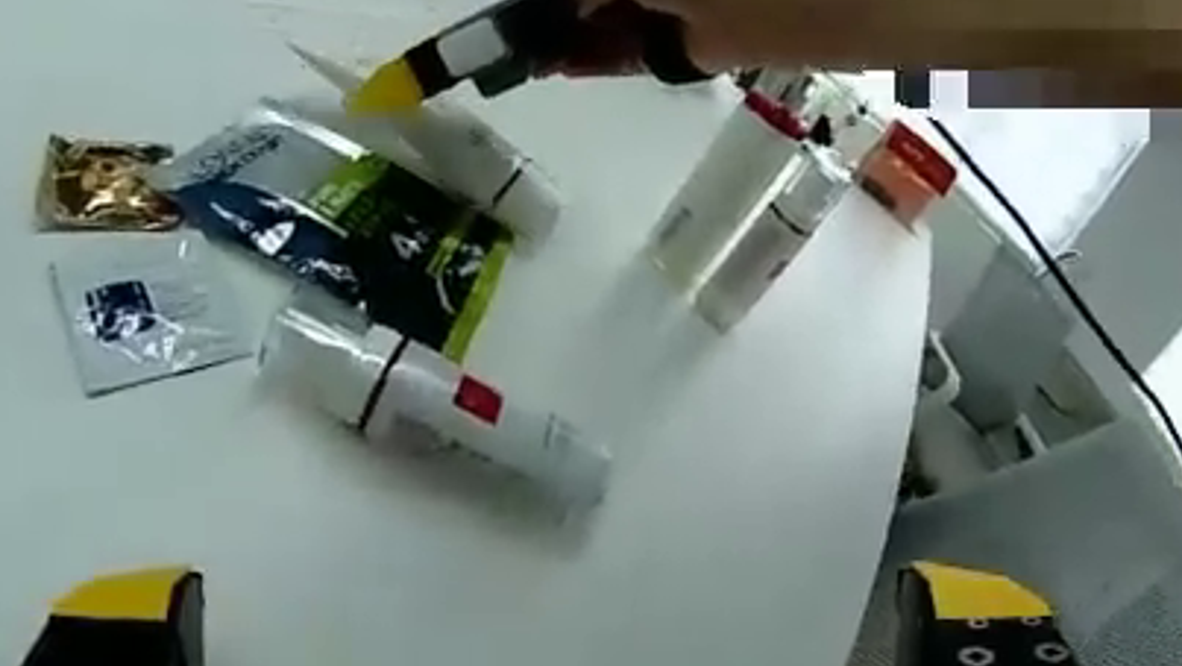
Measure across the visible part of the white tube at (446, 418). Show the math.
True size ~ 12.3 cm
Edge pixels: (269, 330), (603, 496)
Size in the image = sqrt((603 - 269)**2 + (496 - 330)**2) = 373 px
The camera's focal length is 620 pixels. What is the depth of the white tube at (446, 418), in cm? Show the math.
Depth = focal length * true size / size in the image = 620 * 12.3 / 373 = 20.4 cm
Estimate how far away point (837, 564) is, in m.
0.269
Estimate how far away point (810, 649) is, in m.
0.218
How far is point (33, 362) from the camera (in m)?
0.143
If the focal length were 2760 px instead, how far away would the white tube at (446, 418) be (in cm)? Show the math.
Depth = focal length * true size / size in the image = 2760 * 12.3 / 373 = 91.0 cm
